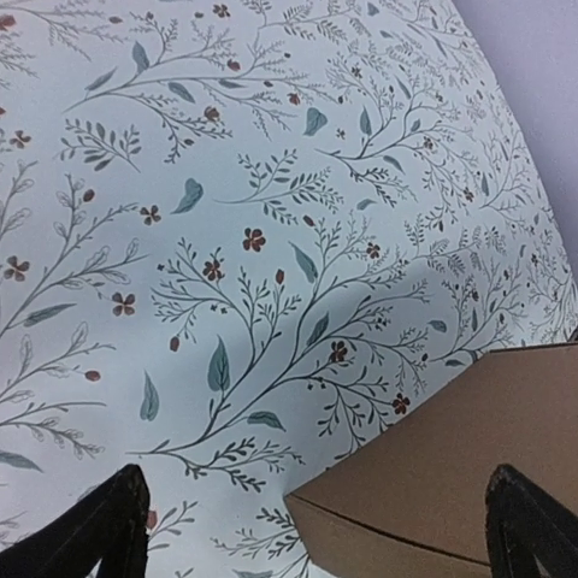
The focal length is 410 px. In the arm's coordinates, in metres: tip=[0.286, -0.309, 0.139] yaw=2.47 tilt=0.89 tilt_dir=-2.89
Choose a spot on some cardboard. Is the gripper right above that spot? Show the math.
Cardboard: pixel (576, 414)
Where the gripper would land: (162, 429)
Offset right in the picture ≈ 0.198 m
Offset up in the picture ≈ 0.000 m
Picture right, in the arm's axes = (cos(yaw), sin(yaw)) = (cos(2.47), sin(2.47)) = (-0.783, 0.622)
Picture up, in the arm's axes = (-sin(yaw), cos(yaw)) = (-0.622, -0.783)
Move = offset right * picture right + offset up * picture up = 0.198 * (-0.783, 0.622) + 0.000 * (-0.622, -0.783) = (-0.155, 0.123) m
New position = tip + move = (0.286, -0.309) + (-0.155, 0.123) = (0.131, -0.186) m
Length of the move = sqrt((-0.155)^2 + 0.123^2) = 0.198 m
Lined up (within 0.02 m)? 0.198 >= 0.02, so no
